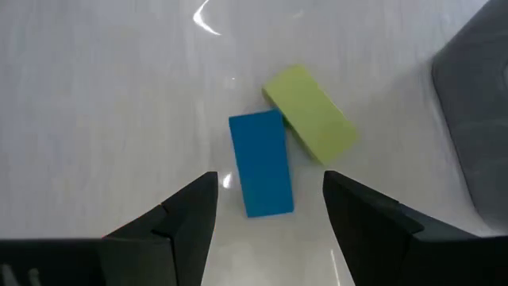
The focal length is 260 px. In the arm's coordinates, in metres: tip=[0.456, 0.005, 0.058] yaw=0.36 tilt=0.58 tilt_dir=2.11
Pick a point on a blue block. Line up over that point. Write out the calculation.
Blue block: at (261, 174)
Where the gripper would land: (279, 190)
Gap right in the picture ≈ -0.009 m
Gap up in the picture ≈ 0.009 m
Picture right, in the arm's axes = (cos(yaw), sin(yaw)) = (cos(0.36), sin(0.36)) = (0.936, 0.352)
Picture up, in the arm's axes = (-sin(yaw), cos(yaw)) = (-0.352, 0.936)
Move = gap right × picture right + gap up × picture up = -0.009 × (0.936, 0.352) + 0.009 × (-0.352, 0.936) = (-0.012, 0.005) m
Goal = tip + move = (0.456, 0.005) + (-0.012, 0.005) = (0.444, 0.010) m
Length of the move = √((-0.012)² + 0.005²) = 0.013 m
Lined up already (within 0.02 m)? 0.013 < 0.02, so yes
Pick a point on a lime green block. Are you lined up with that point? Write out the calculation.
Lime green block: at (309, 113)
Where the gripper would land: (279, 190)
Gap right in the picture ≈ 0.019 m
Gap up in the picture ≈ 0.045 m
Picture right, in the arm's axes = (cos(yaw), sin(yaw)) = (cos(0.36), sin(0.36)) = (0.936, 0.352)
Picture up, in the arm's axes = (-sin(yaw), cos(yaw)) = (-0.352, 0.936)
Move = gap right × picture right + gap up × picture up = 0.019 × (0.936, 0.352) + 0.045 × (-0.352, 0.936) = (0.002, 0.049) m
Goal = tip + move = (0.456, 0.005) + (0.002, 0.049) = (0.458, 0.054) m
Length of the move = √(0.002² + 0.049²) = 0.049 m
Lined up (within 0.02 m)? 0.049 ≥ 0.02, so no
